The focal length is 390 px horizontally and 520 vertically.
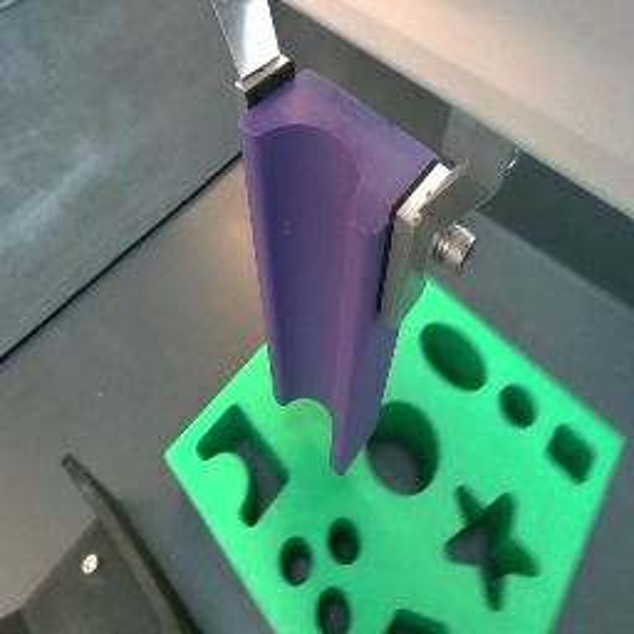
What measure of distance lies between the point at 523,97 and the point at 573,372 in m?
0.348

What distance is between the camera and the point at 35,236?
38.1 centimetres

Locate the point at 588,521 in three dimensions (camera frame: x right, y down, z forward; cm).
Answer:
(17.7, 9.7, 24.3)

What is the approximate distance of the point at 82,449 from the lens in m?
0.323

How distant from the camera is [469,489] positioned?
0.832 feet

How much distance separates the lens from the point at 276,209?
0.467ft

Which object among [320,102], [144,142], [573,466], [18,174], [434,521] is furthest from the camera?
[144,142]

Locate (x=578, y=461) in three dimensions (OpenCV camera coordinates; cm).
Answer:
(19.3, 7.9, 27.6)

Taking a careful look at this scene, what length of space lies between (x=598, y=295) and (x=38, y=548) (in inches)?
20.65

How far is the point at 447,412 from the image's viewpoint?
10.98 inches

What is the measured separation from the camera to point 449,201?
0.329 feet

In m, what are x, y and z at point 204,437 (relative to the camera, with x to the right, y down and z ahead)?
(-0.076, 0.065, 0.276)

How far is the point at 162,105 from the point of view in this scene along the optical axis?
0.450m

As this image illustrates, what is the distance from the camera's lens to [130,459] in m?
0.319

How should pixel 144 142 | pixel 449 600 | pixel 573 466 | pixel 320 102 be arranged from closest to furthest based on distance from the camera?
pixel 320 102, pixel 449 600, pixel 573 466, pixel 144 142

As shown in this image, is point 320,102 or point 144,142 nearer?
point 320,102

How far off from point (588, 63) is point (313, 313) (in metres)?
0.128

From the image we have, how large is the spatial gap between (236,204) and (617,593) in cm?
43.2

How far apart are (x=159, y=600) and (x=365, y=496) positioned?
13.1cm

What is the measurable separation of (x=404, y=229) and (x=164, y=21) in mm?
471

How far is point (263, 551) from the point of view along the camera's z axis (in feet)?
0.787

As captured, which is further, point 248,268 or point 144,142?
point 144,142

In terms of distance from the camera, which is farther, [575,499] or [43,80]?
[43,80]
